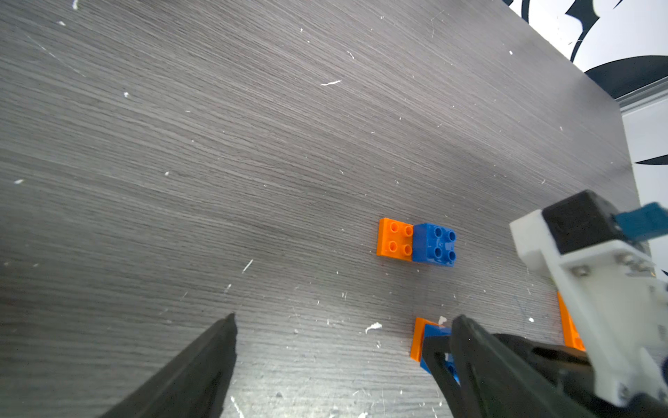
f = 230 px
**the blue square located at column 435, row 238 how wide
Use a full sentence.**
Side to side, the width of the blue square located at column 435, row 238 is about 3.6 cm.

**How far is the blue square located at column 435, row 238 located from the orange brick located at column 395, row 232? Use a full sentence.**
The segment joining the blue square located at column 435, row 238 and the orange brick located at column 395, row 232 has a length of 3.4 cm.

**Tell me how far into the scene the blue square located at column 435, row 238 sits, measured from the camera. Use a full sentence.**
The range from the camera to the blue square located at column 435, row 238 is 20.5 cm.

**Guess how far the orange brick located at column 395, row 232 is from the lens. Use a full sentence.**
The distance from the camera to the orange brick located at column 395, row 232 is 21.5 cm.

